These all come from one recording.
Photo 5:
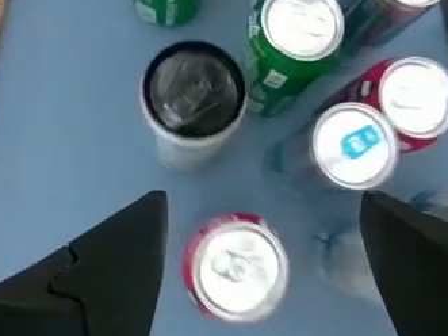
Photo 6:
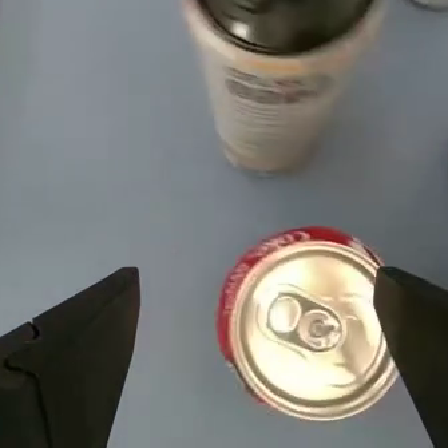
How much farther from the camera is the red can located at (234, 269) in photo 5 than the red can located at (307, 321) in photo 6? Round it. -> 11 centimetres
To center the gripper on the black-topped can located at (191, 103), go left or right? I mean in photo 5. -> left
